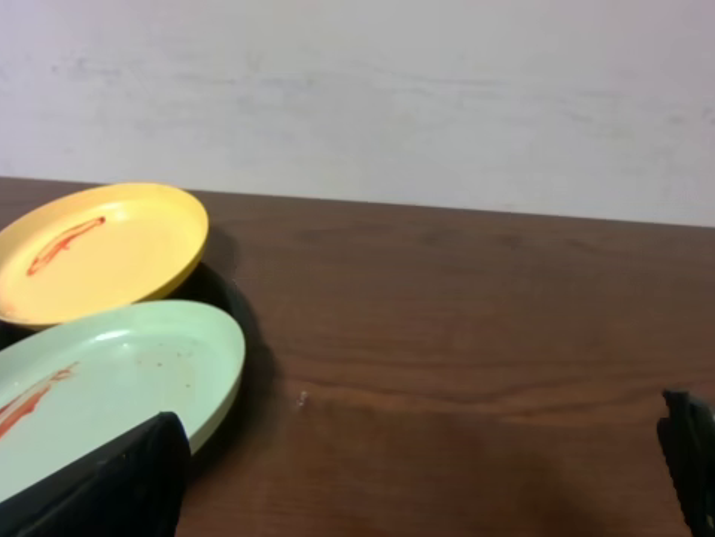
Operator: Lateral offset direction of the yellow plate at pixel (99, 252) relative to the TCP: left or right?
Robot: left
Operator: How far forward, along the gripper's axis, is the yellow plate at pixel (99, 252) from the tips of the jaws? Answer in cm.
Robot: 31.7
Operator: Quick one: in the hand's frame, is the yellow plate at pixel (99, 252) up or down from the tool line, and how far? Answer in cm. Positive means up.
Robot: -9.4
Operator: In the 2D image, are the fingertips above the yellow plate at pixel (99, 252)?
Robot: no
